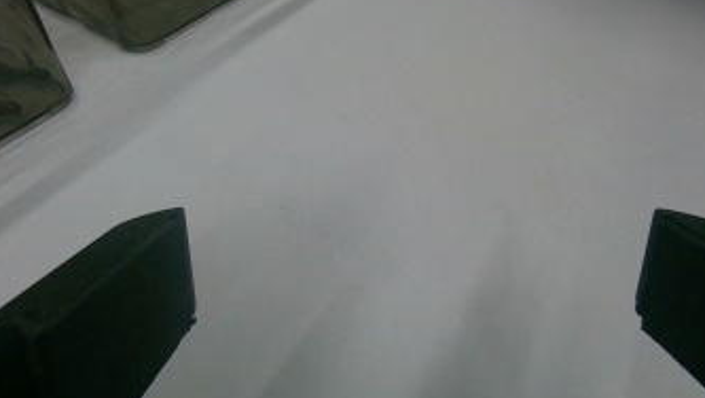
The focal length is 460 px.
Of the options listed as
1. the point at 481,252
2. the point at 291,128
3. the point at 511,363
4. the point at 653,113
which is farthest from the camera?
the point at 653,113

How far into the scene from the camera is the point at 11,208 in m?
0.15

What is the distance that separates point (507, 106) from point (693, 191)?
0.08m

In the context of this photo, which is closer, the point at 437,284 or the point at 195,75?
the point at 437,284

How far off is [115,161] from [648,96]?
9.43 inches

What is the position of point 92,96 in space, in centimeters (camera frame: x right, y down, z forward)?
(-10.4, -4.1, 18.7)

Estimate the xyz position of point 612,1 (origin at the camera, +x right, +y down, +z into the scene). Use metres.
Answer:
(0.163, -0.124, 0.277)

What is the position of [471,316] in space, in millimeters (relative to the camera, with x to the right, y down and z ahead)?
(37, 36, 141)

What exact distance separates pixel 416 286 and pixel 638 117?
0.476ft

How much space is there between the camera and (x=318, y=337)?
0.440 feet

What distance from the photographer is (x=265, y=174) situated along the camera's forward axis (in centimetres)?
16.9

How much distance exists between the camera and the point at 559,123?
0.658ft

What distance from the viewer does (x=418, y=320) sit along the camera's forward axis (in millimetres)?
139

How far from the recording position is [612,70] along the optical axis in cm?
22.9

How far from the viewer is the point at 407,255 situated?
0.502 ft

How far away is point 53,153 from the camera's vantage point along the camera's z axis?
16.8 centimetres

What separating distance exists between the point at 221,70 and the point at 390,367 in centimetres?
14.3

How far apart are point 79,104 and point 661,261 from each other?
0.651 feet

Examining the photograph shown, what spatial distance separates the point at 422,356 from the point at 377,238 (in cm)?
4.2

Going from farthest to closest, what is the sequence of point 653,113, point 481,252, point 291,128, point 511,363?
point 653,113
point 291,128
point 481,252
point 511,363

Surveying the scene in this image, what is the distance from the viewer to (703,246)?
0.07 m

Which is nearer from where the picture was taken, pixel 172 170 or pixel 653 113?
pixel 172 170

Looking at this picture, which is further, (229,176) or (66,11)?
(66,11)
